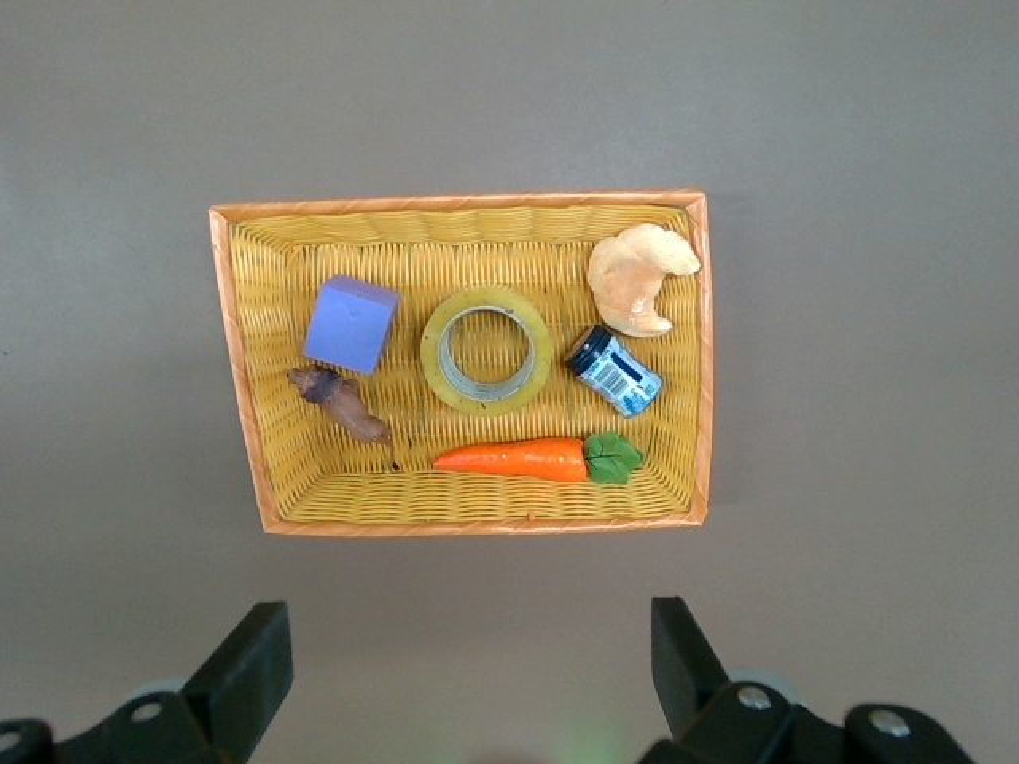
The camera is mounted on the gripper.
Which side edge of the image does the purple cube at pixel <349, 325> fail to be nearer to than the small blue-labelled can at pixel <615, 368>, left or right? -> right
After a quarter turn clockwise, is the small blue-labelled can at pixel <615, 368> below or above the purple cube at pixel <349, 325>? -> below
